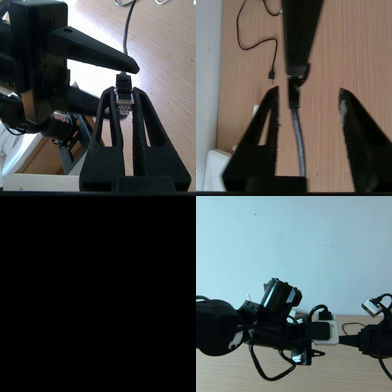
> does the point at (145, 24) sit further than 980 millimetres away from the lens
No.
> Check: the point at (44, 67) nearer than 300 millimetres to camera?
Yes.
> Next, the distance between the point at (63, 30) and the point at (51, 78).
Somewhere around 45 millimetres.
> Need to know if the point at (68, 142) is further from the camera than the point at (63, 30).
Yes.
